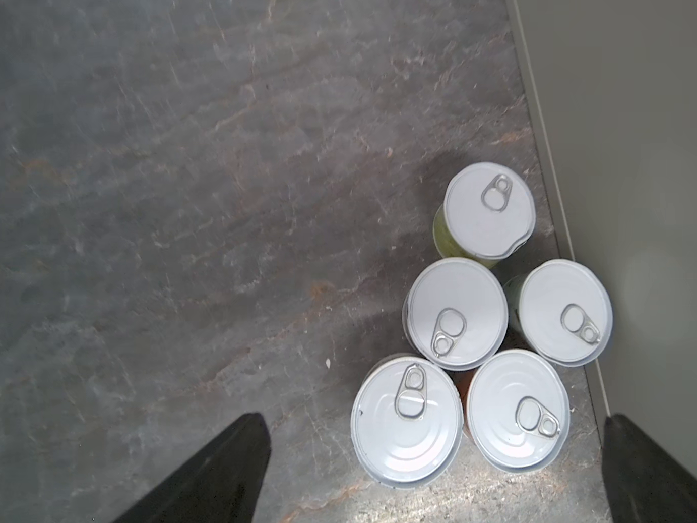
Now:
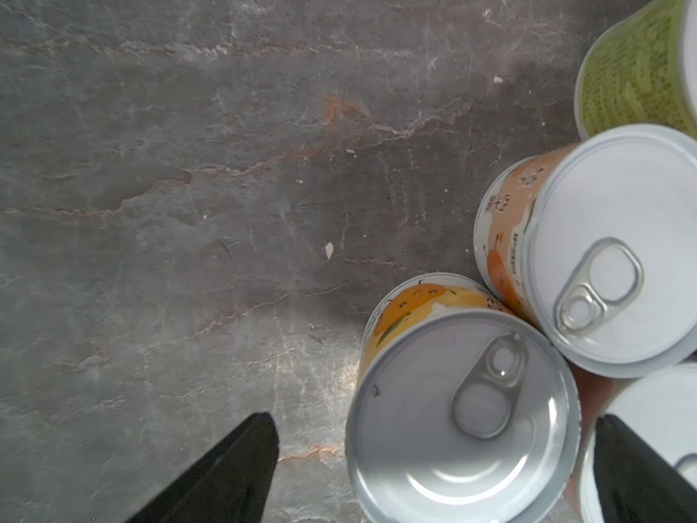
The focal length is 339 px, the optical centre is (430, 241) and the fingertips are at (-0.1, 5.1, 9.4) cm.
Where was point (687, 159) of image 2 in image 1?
[468, 264]
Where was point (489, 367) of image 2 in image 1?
[407, 381]
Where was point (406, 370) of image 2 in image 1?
[372, 397]
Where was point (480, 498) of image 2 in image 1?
[424, 451]
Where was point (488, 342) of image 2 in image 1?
[404, 370]
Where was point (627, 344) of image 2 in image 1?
[470, 352]
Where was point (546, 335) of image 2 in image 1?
[430, 361]
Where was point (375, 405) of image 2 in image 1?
[362, 419]
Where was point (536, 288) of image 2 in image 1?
[420, 340]
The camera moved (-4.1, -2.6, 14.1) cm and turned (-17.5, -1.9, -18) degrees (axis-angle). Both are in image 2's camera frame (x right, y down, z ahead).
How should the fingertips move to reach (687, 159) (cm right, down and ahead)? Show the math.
Same point in image 1: (468, 264)
Lens distortion: small
Without the rotation = (468, 264) rotated by (17.5, 1.9, 18) degrees = (488, 173)
Parallax in x = 488 - 687 = -199 px
Pixels from centre = 488 - 430 = 58 px
Depth = (focal length * move right - pixels from centre * move ahead) / parallax = (339 * (-4.1) - 58 * 14.1) / (-199) = (-1389.9 - 817.8) / (-199) = -2207.7 / (-199) = 11.1 cm
Right of the camera ~ 8.4 cm
Down from the camera ~ -2.5 cm
From the fingertips = (right, down, depth) - fingertips = (8.4, -2.5, 11.1) - (-0.1, 5.1, 9.4) = (8.5, -7.6, 1.7) cm
Is that point where the fingertips would close? no
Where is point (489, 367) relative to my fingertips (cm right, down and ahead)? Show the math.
Same point in image 1: (407, 381)
Lens distortion: small, but non-square pixels can throw off triangulation
Depth ~ 10.3 cm
Right of the camera ~ 1.8 cm
Down from the camera ~ 3.6 cm
From the fingertips = (right, down, depth) - fingertips = (1.8, 3.6, 10.3) - (-0.1, 5.1, 9.4) = (1.9, -1.5, 0.9) cm
Is that point where the fingertips would close? maybe
